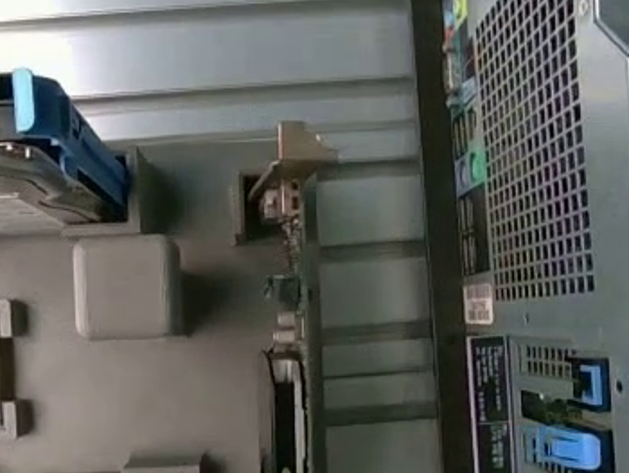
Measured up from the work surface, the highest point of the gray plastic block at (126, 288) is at 5.8 inches.
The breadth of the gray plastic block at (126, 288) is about 1.1 inches.
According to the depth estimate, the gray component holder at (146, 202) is 12.4 inches from the camera.
